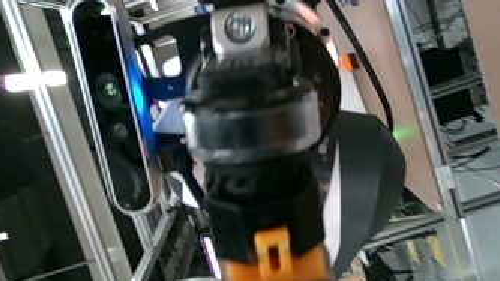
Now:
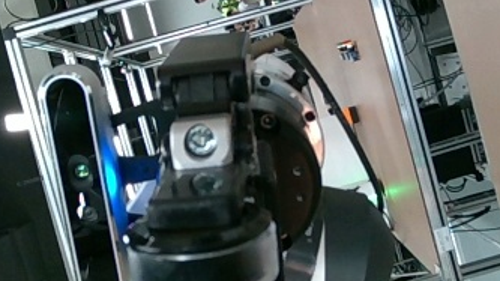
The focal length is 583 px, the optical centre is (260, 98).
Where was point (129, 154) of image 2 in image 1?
[153, 74]
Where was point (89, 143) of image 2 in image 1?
[116, 61]
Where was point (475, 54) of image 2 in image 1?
out of view
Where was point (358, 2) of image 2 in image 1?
out of view
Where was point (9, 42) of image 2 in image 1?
out of view
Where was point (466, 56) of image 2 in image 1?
out of view
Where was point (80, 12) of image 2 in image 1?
out of view
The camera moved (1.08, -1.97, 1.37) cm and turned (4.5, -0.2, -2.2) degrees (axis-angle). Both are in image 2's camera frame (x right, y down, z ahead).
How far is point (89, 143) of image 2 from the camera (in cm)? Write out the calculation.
Match in image 1: (116, 61)
Lens distortion: small
Corrected for the turn = (116, 61) rotated by (-4.5, 0.2, 2.2) degrees = (119, 101)
Parallax in y = 101 − 143 = -42 px
Pixels from centre = 101 − 98 = 3 px
Depth = (focal length × move down − pixels from centre × move ahead) / parallax = (583 × (-1.97) − 3 × 1.37) / (-42) = (-1148.51 − 4.11) / (-42) = -1152.62 / (-42) = 27.4 cm
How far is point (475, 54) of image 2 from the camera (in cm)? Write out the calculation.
Match in image 1: out of view, so can't triangulate
Depth by eye ≈ 115.7 cm
